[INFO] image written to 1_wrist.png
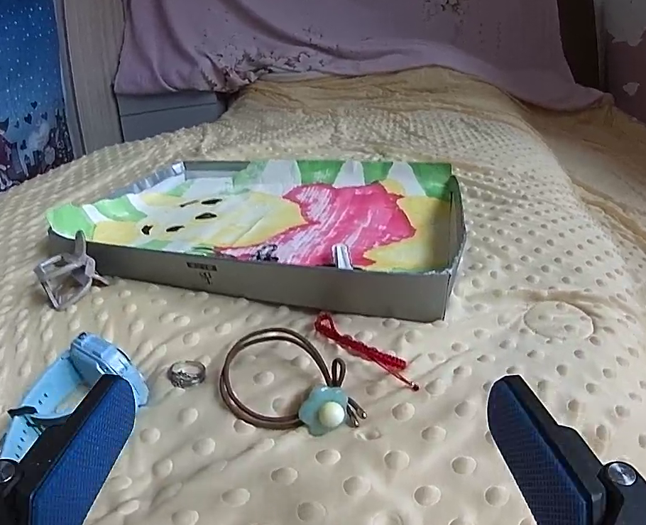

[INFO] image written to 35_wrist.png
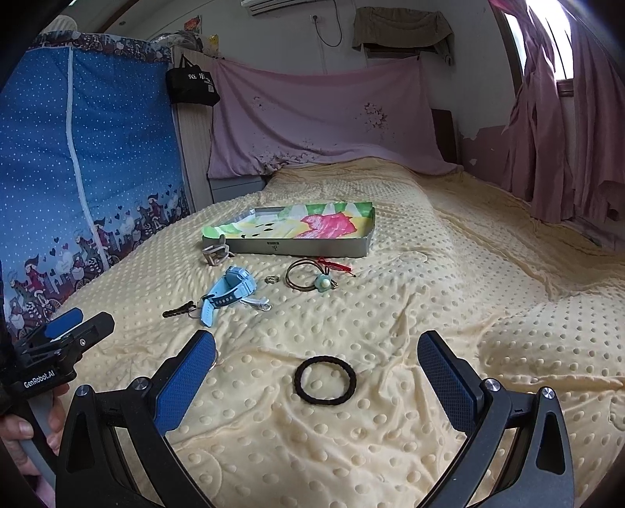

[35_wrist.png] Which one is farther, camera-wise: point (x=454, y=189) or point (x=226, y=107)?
Point (x=226, y=107)
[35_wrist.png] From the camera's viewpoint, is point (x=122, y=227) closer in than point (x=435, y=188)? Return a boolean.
True
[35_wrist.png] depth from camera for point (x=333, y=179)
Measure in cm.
Approx. 119.5 cm
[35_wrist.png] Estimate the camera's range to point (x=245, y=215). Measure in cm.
Approx. 64.8 cm
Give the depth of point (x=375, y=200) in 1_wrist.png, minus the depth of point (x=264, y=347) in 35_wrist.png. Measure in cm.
23.4 cm
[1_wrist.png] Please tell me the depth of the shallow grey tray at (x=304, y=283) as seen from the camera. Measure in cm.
Approx. 27.5 cm
